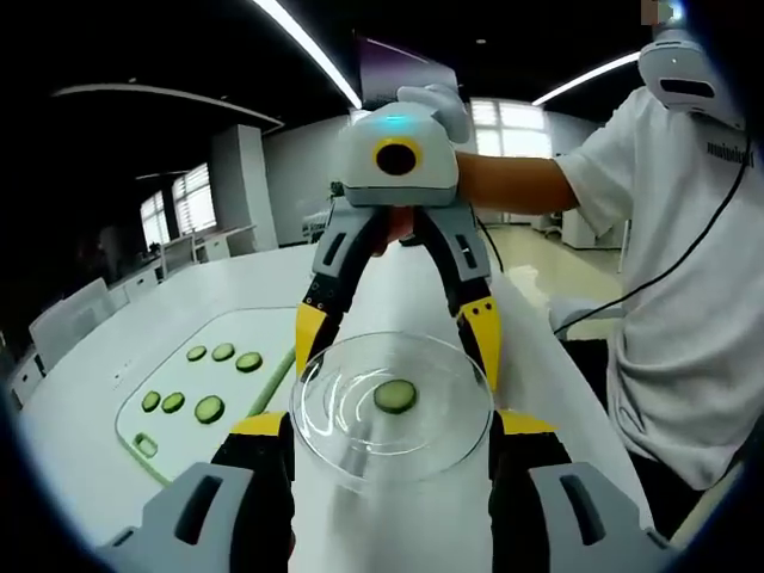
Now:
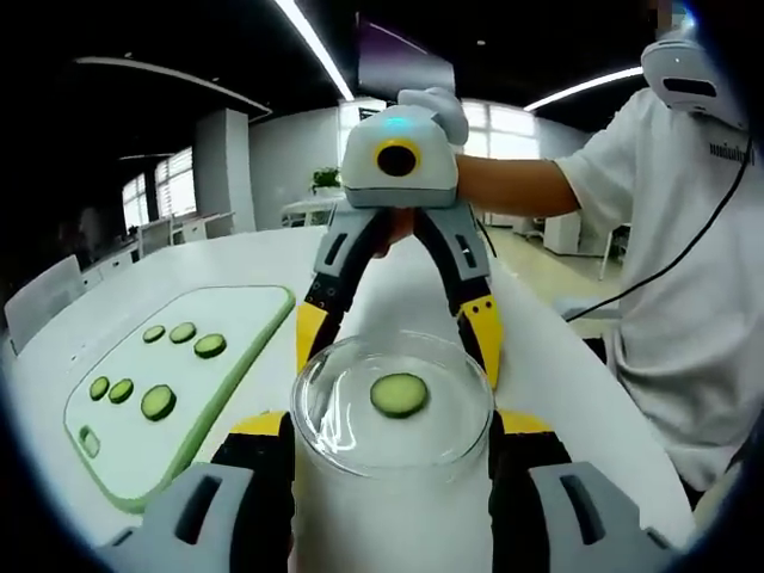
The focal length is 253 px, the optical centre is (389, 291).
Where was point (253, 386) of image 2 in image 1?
[287, 392]
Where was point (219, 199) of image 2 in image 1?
[238, 213]
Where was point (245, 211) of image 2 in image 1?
[265, 224]
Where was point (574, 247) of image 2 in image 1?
[592, 241]
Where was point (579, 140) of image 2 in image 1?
[587, 133]
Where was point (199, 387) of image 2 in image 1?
[244, 395]
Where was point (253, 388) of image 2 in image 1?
[287, 394]
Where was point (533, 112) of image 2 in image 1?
[541, 106]
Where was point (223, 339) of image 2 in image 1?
[260, 356]
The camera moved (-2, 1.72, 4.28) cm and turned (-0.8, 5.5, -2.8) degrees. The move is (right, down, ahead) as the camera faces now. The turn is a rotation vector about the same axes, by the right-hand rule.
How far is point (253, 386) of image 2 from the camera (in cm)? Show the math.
In image 1: (287, 392)
Lens distortion: too large to triangulate
Depth ≈ 14.3 cm
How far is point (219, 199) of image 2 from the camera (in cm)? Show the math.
In image 1: (238, 213)
Lens distortion: too large to triangulate
Depth ≈ 323.1 cm
